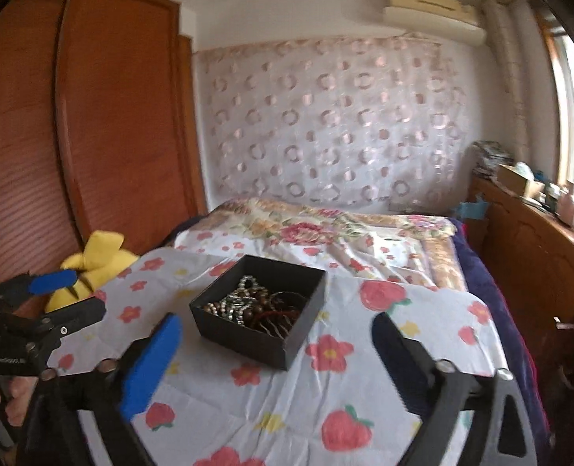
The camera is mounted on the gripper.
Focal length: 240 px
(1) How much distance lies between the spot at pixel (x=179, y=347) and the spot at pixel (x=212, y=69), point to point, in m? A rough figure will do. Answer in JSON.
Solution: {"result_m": 2.4}
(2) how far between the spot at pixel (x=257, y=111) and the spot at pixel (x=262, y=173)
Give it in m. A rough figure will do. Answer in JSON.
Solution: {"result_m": 0.6}
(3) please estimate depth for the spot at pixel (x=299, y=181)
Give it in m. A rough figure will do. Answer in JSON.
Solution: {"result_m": 2.1}
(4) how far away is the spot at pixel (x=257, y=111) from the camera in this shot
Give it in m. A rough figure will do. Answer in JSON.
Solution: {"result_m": 1.9}
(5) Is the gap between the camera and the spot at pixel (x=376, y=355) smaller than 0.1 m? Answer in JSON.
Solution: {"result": false}
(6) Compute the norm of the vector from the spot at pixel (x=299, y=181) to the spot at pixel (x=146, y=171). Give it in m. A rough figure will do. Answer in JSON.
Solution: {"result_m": 1.4}
